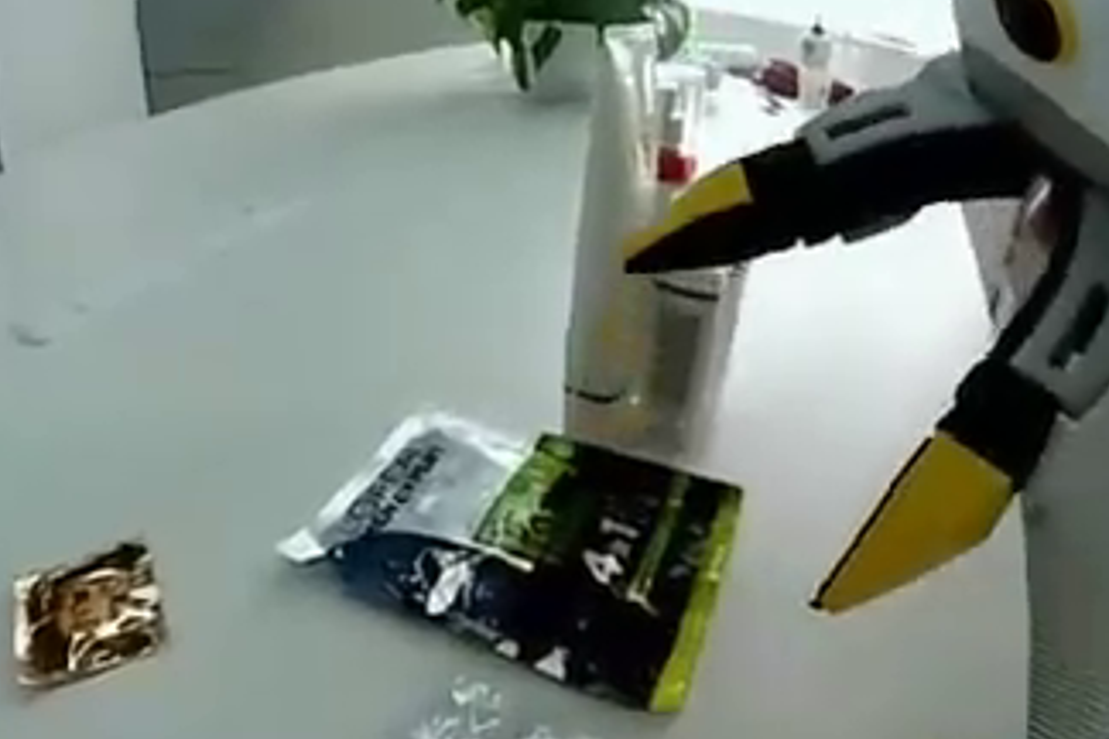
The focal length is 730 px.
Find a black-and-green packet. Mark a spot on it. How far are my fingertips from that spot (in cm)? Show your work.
Where the fingertips would meet: pixel (452, 716), depth ≈ 12.4 cm
Black-and-green packet: pixel (569, 555), depth ≈ 27.6 cm
Ahead = object depth − fingertip depth = 27.6 − 12.4 = 15.2 cm
Right of the fingertips ≈ 4.2 cm
Down from the fingertips ≈ -0.5 cm
Total distance = √(ahead² + right² + down²) = √(15.2² + 4.2² + (-0.5)²) = 15.8 cm
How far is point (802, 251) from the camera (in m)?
0.540
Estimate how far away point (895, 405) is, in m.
0.363
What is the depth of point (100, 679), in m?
0.228
